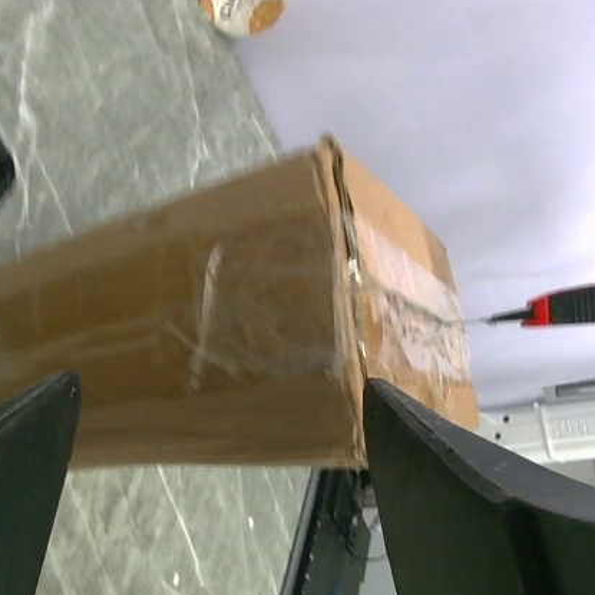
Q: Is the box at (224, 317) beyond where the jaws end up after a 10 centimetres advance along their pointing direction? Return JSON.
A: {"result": false}
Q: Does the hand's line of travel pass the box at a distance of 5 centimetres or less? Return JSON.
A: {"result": true}
